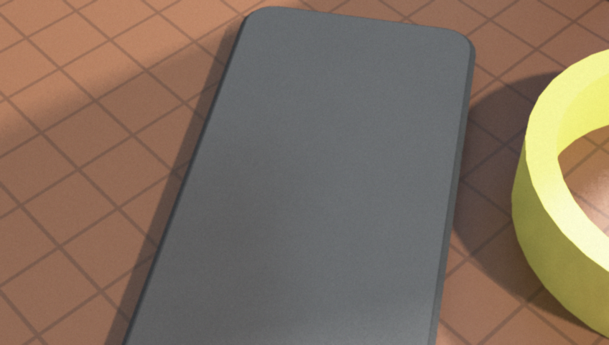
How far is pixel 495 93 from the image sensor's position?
0.30 meters

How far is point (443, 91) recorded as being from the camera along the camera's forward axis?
0.29 metres

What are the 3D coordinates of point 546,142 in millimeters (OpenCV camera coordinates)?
(63, -8, 258)

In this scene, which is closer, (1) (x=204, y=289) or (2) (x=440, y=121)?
(1) (x=204, y=289)

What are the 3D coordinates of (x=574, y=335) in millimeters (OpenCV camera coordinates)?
(68, 41, 248)

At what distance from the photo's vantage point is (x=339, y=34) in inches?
12.16

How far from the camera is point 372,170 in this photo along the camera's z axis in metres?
0.27

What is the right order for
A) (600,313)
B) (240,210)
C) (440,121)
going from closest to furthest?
(600,313) → (240,210) → (440,121)

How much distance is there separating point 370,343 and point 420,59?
0.10m

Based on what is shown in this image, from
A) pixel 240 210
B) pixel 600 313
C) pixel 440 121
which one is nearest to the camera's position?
pixel 600 313

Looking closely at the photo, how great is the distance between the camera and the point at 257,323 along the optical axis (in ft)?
0.79

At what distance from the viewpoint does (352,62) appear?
11.83 inches

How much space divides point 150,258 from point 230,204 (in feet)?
0.09

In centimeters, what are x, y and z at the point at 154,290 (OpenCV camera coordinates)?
(-3.8, 3.0, 24.8)

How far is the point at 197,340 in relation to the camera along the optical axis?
0.783 ft

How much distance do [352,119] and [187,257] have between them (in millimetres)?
66

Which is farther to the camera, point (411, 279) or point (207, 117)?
point (207, 117)

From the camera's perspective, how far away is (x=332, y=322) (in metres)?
0.24

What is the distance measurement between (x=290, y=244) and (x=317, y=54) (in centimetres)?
7.2

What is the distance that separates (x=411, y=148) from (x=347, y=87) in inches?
1.18

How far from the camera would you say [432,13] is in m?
0.33

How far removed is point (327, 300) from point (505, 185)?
0.07m
